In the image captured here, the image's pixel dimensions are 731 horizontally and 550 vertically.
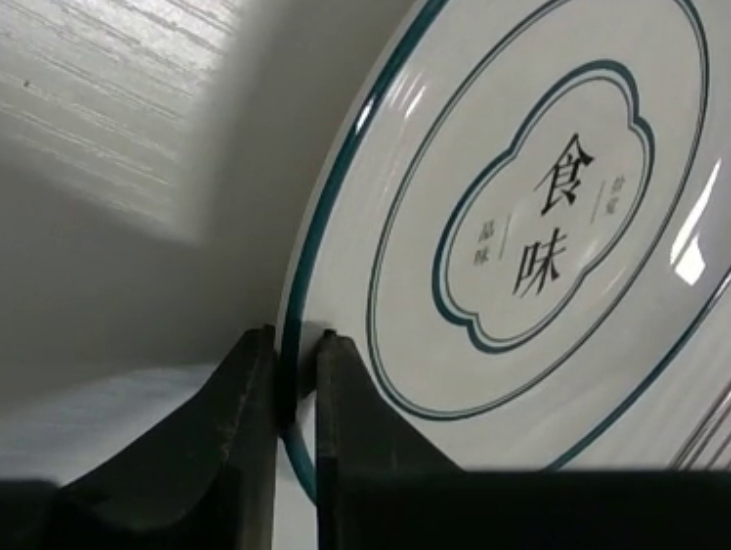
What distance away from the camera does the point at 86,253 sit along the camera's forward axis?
0.383ft

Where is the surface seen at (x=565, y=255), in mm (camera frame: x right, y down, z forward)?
(52, -5, 202)

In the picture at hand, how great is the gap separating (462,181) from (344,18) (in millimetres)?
50

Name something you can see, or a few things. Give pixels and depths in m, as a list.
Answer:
- ringed plate (558, 210): 0.190 m

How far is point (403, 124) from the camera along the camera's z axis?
142mm

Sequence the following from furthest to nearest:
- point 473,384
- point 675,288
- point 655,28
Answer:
point 675,288, point 473,384, point 655,28

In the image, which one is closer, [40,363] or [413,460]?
[413,460]

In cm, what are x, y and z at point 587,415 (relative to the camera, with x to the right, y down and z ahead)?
(7.4, 4.7, 26.3)

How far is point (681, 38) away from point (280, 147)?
0.370ft

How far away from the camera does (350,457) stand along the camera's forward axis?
0.280 ft

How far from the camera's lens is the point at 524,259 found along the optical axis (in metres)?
0.191

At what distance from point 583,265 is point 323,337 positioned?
98mm

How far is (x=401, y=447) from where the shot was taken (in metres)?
0.089

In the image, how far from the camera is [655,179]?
0.213 metres

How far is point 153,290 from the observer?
5.03 inches

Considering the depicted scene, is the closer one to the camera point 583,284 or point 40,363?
point 40,363

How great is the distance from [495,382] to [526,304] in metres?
0.025

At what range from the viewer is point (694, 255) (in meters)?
0.256
